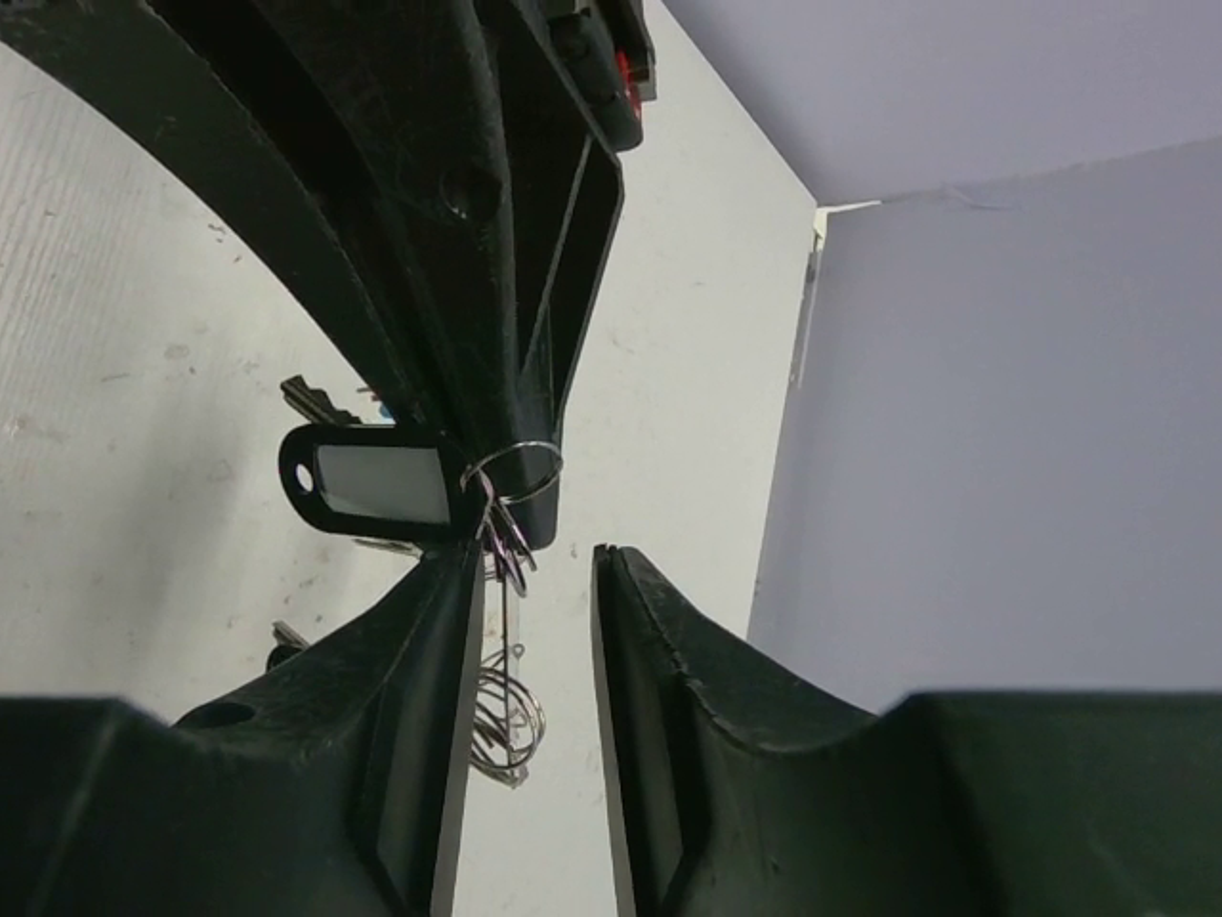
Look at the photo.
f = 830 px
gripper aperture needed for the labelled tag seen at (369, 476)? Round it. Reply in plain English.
The real width of the labelled tag seen at (369, 476) is roughly 0.02 meters.
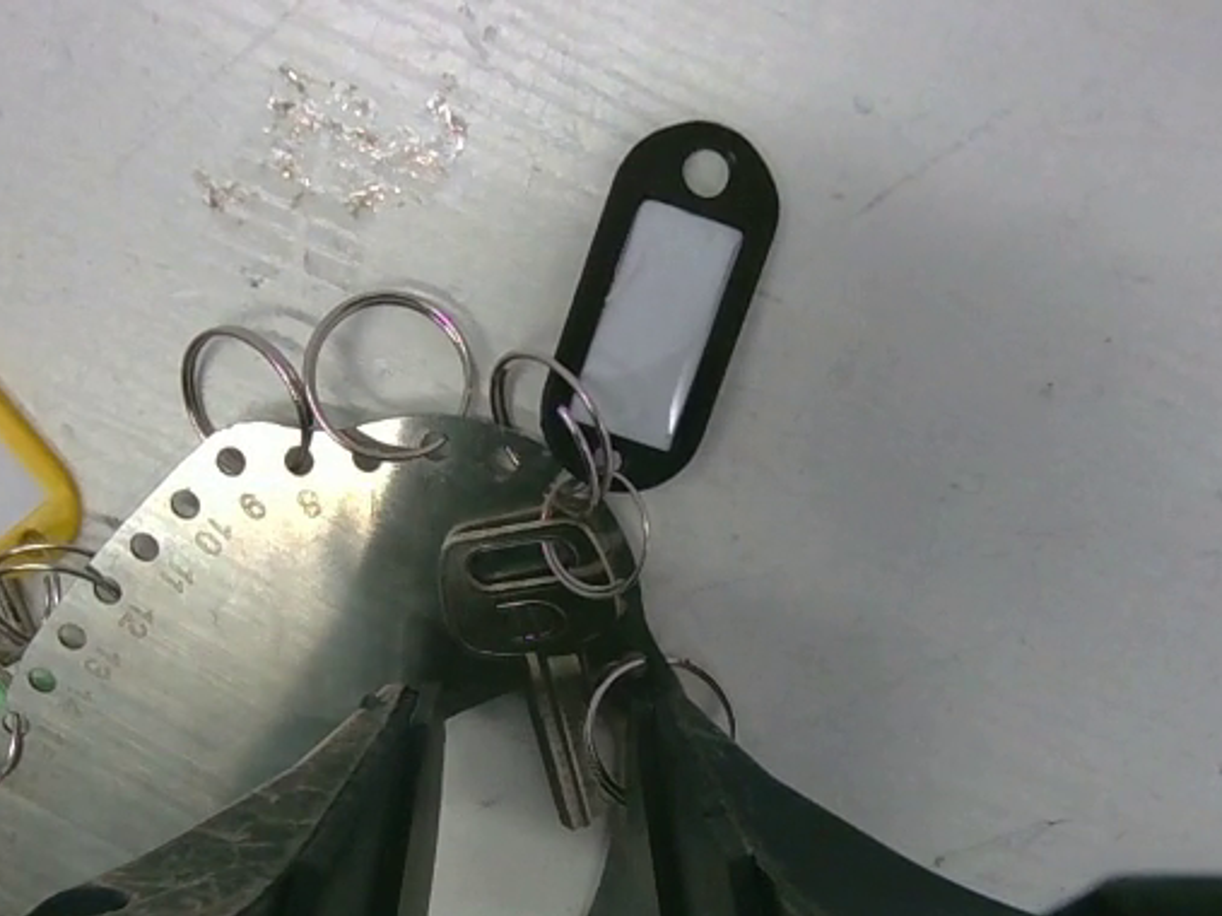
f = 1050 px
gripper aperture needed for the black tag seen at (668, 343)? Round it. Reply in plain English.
The real width of the black tag seen at (668, 343) is roughly 0.02 meters.
